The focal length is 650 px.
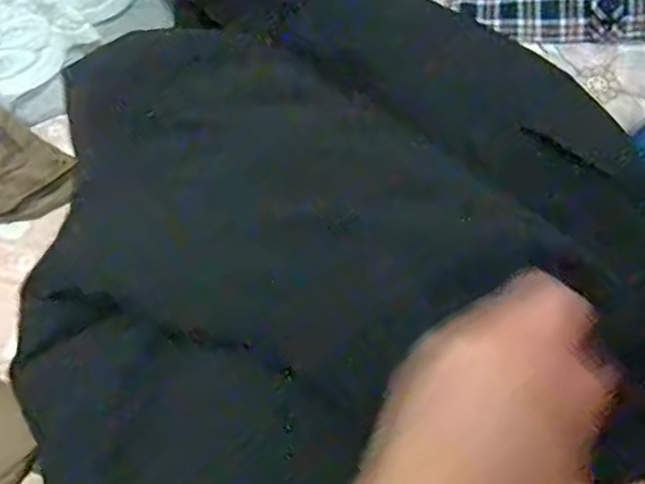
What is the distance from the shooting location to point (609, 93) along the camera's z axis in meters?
0.618

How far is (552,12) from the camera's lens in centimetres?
62.0

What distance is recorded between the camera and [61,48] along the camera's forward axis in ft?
2.208

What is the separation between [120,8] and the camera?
672mm

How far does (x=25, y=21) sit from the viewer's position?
25.53 inches

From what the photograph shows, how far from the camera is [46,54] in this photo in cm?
67.3

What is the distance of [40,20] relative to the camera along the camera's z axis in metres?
0.651

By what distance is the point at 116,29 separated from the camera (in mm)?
703

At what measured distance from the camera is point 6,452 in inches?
18.88
